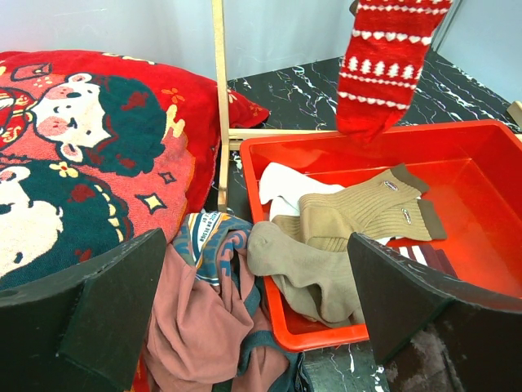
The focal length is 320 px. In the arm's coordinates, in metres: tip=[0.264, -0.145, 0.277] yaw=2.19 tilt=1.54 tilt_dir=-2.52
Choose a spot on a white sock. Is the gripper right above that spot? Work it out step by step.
White sock: pixel (280, 180)
Where the gripper would land: (251, 350)
Error right in the picture ≈ 0.036 m
Error up in the picture ≈ 0.244 m
Picture right, in the arm's axes = (cos(yaw), sin(yaw)) = (cos(2.19), sin(2.19)) = (-0.580, 0.814)
Picture up, in the arm's axes = (-sin(yaw), cos(yaw)) = (-0.814, -0.580)
Move = error right * picture right + error up * picture up = 0.036 * (-0.580, 0.814) + 0.244 * (-0.814, -0.580) = (-0.219, -0.112) m
Target = tip + move = (0.264, -0.145) + (-0.219, -0.112) = (0.045, -0.257) m
Length of the move = sqrt((-0.219)^2 + (-0.112)^2) = 0.246 m
Lined up (within 0.02 m)? 0.246 >= 0.02, so no
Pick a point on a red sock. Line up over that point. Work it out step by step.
Red sock: pixel (392, 33)
Where the gripper would land: (251, 350)
Error right in the picture ≈ 0.129 m
Error up in the picture ≈ 0.242 m
Picture right, in the arm's axes = (cos(yaw), sin(yaw)) = (cos(2.19), sin(2.19)) = (-0.580, 0.814)
Picture up, in the arm's axes = (-sin(yaw), cos(yaw)) = (-0.814, -0.580)
Move = error right * picture right + error up * picture up = 0.129 * (-0.580, 0.814) + 0.242 * (-0.814, -0.580) = (-0.272, -0.035) m
Target = tip + move = (0.264, -0.145) + (-0.272, -0.035) = (-0.008, -0.180) m
Length of the move = sqrt((-0.272)^2 + (-0.035)^2) = 0.274 m
Lined up before moving (within 0.02 m)? 0.274 >= 0.02, so no
